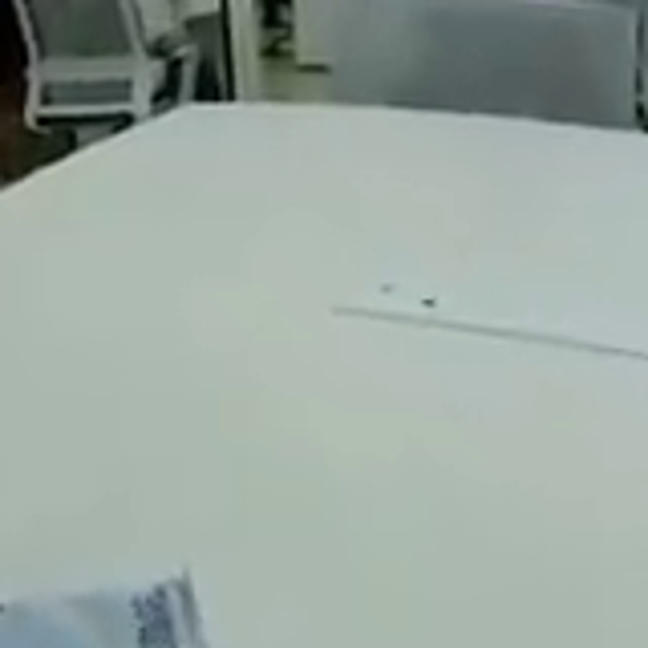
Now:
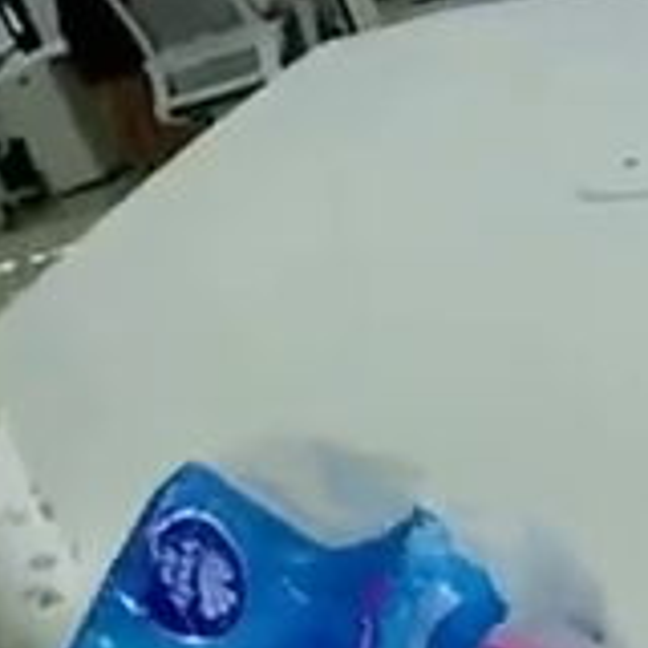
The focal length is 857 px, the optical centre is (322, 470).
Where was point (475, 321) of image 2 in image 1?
[211, 391]
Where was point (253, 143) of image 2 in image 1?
[89, 187]
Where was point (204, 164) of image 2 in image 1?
[43, 195]
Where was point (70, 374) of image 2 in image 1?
out of view
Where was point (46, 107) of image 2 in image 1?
out of view
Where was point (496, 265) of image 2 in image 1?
[244, 348]
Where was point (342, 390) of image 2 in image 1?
[91, 423]
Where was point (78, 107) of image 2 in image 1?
out of view
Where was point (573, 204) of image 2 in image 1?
[326, 311]
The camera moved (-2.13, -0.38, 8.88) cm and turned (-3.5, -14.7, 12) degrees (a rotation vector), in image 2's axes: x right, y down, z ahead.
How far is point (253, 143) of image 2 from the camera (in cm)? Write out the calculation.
Same point in image 1: (89, 187)
Lens distortion: too large to triangulate
Estimated depth ≈ 75.5 cm
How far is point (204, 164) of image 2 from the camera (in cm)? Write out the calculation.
Same point in image 1: (43, 195)
Lens distortion: too large to triangulate
Estimated depth ≈ 76.2 cm
